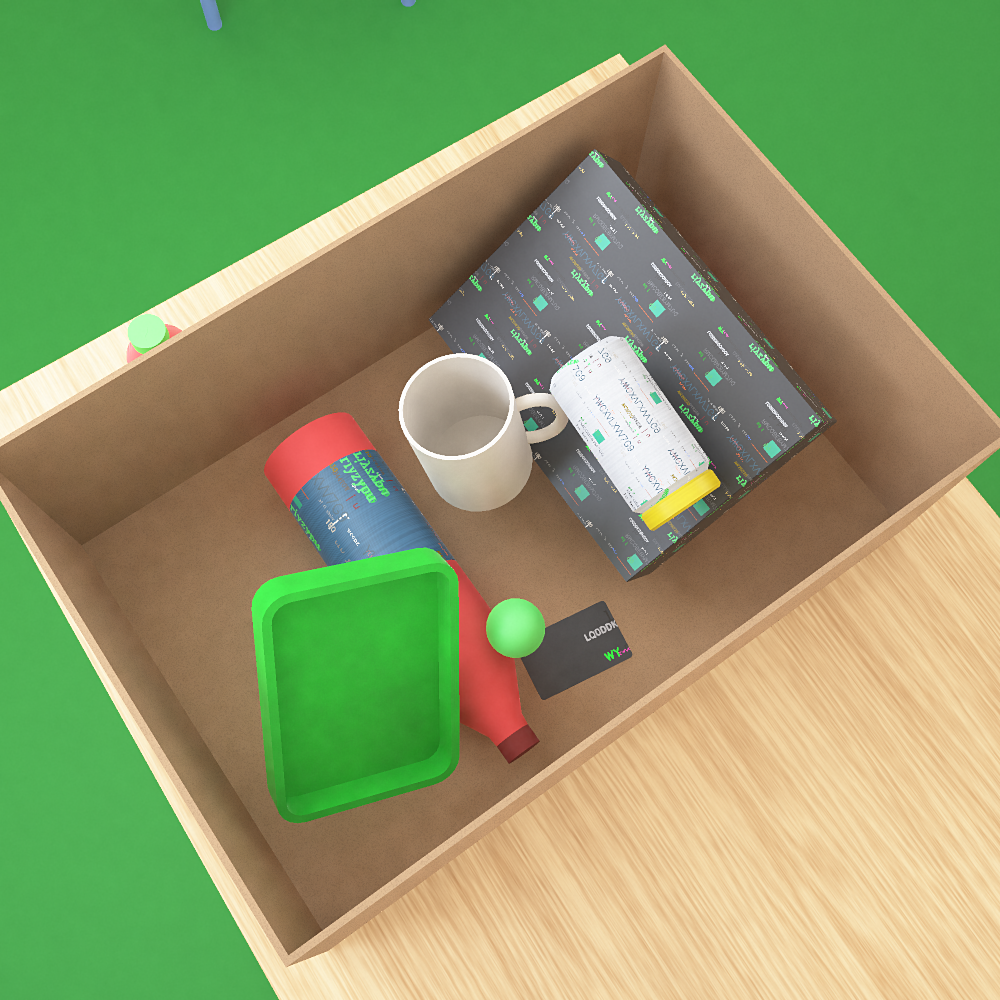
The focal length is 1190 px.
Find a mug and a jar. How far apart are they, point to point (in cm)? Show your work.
Mug: at (467, 421), depth ≈ 98.8 cm
Jar: at (633, 431), depth ≈ 84.4 cm
Gap across the image ≈ 12.3 cm
Depth gap = 98.8 − 84.4 = 14.4 cm
Total distance = √(gap across the image² + depth gap²) = √(12.3² + 14.4²) = 18.9 cm
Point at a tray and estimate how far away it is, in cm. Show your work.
Position in the image: (358, 681)
Edge pixels: (259, 694), (458, 676)
Apparent size = √((458 − 259)² + (694 − 676)²) = 200 px
True size ≈ 14.7 cm
Distance from the camera = focal length × true size / apparent size = 1190 × 14.7 / 200 = 87.5 cm
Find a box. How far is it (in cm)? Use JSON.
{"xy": [672, 323], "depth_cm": 91.9}
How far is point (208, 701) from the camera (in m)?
0.98
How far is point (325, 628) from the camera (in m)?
0.84
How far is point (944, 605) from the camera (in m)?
1.02
